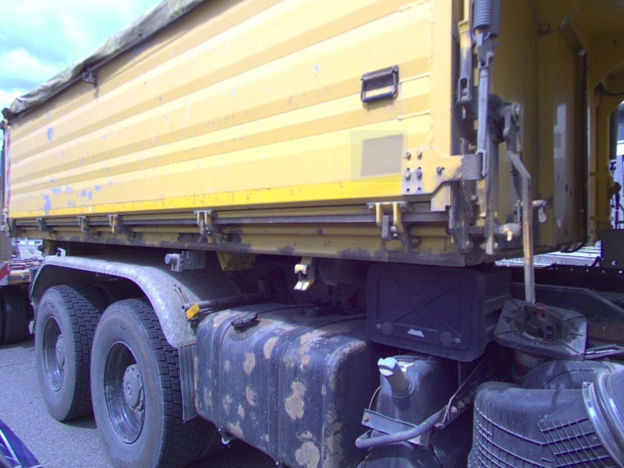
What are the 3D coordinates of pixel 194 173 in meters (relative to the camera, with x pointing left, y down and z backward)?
(0.57, -0.29, -2.02)

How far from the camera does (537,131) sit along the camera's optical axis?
1.18 metres

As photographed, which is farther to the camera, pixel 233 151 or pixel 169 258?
pixel 169 258

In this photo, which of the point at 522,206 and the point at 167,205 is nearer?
the point at 522,206

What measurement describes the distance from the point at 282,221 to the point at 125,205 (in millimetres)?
1272

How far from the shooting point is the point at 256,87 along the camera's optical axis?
4.97 ft

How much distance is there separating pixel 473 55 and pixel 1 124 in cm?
489

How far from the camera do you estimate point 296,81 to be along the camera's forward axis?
1428mm

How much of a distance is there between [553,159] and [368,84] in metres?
0.59

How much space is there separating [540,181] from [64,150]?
3078 millimetres

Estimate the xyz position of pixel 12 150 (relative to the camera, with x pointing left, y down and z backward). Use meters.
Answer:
(2.81, -0.76, -3.95)

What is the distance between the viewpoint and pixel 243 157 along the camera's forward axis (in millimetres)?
1924

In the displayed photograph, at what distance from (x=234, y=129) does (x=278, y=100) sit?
44 centimetres

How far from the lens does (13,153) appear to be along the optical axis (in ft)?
13.1

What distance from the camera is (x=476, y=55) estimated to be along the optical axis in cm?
104

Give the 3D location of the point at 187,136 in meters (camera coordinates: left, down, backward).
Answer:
(0.49, -0.37, -1.62)

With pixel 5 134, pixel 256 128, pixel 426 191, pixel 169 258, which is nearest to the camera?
pixel 426 191

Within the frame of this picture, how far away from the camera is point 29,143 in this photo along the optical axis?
3.56m

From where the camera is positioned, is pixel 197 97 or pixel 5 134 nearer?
pixel 197 97

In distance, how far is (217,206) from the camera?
163 cm

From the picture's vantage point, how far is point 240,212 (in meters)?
1.62

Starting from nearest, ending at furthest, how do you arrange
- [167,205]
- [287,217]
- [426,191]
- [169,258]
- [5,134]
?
[426,191]
[287,217]
[167,205]
[169,258]
[5,134]

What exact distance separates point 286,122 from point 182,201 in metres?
0.67
